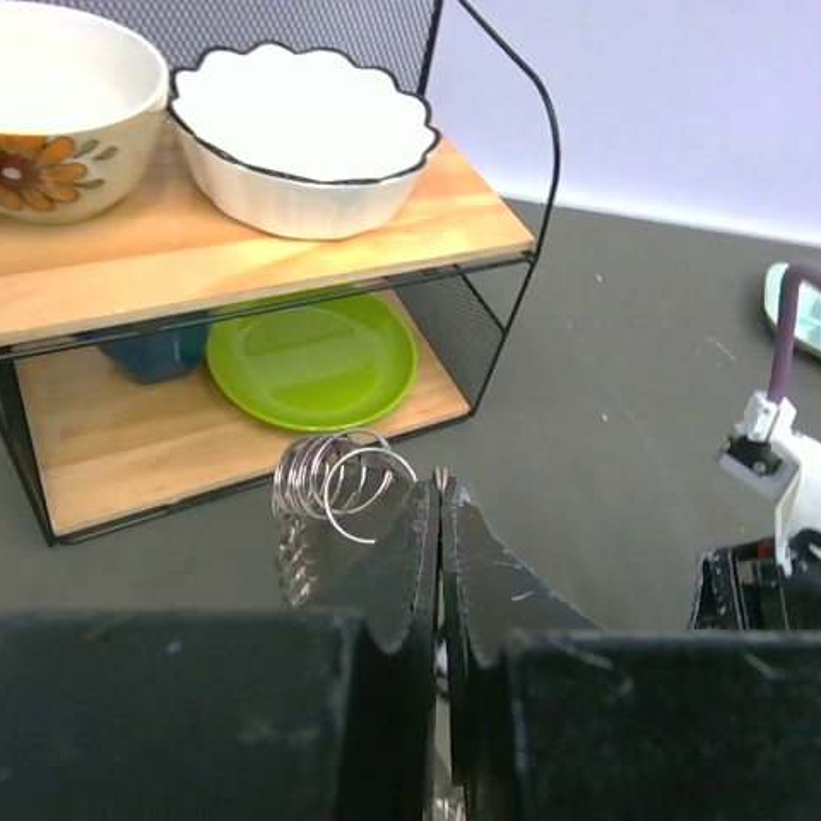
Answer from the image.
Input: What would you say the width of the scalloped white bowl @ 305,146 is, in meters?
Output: 0.123 m
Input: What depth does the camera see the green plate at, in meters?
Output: 0.487 m
